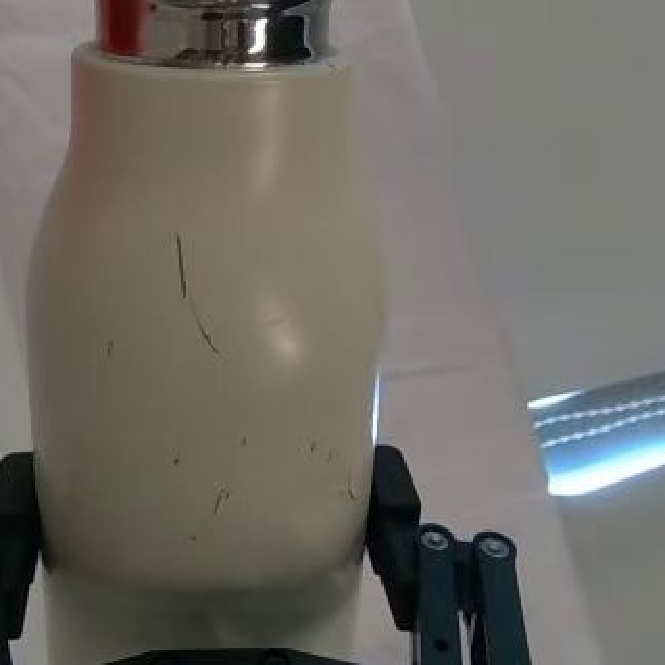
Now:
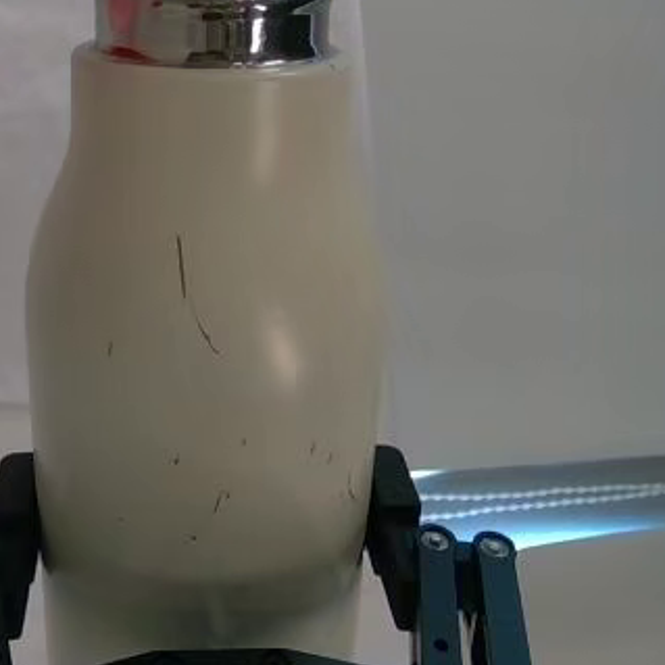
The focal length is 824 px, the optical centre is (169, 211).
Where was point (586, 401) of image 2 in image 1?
out of view
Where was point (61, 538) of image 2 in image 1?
on the gripper
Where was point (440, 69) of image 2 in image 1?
out of view
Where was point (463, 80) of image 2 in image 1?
out of view
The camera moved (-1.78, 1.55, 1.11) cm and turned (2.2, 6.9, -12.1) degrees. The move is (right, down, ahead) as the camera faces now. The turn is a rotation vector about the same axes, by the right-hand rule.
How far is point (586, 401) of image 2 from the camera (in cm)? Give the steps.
In image 1: out of view, so can't triangulate
Estimated depth: about 79.8 cm
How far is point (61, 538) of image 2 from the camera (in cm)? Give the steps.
In image 1: it moves with the camera, so can't triangulate
Estimated depth: about 15.2 cm
